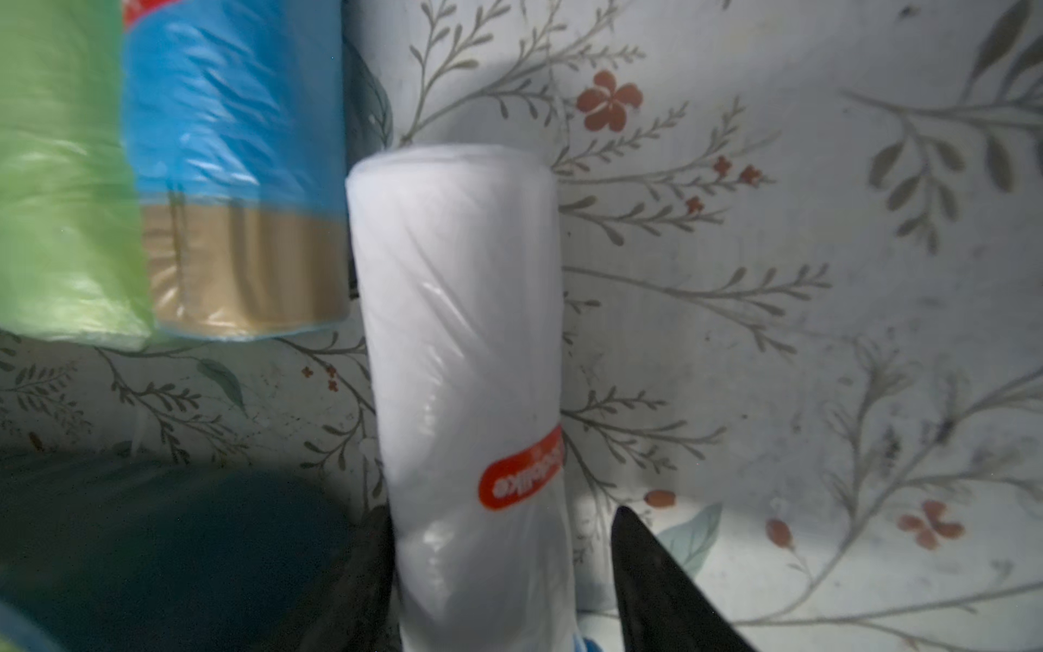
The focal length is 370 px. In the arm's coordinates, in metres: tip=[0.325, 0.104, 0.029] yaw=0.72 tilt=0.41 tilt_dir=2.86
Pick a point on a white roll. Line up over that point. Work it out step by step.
White roll: at (454, 209)
Spot straight below the gripper: (507, 528)
Offset right in the image ≈ -0.005 m
Offset up in the image ≈ 0.073 m
Image right, in the arm's axes = (cos(yaw), sin(yaw)) = (cos(0.72), sin(0.72)) = (0.752, 0.659)
Image up, in the arm's axes = (-sin(yaw), cos(yaw)) = (-0.659, 0.752)
Move = offset right × image right + offset up × image up = -0.005 × (0.752, 0.659) + 0.073 × (-0.659, 0.752) = (-0.052, 0.052) m
New position = tip + move = (0.325, 0.104) + (-0.052, 0.052) = (0.273, 0.156) m
Distance to move = √((-0.052)² + 0.052²) = 0.074 m
Lined up to begin with (within 0.02 m)? 0.074 ≥ 0.02, so no
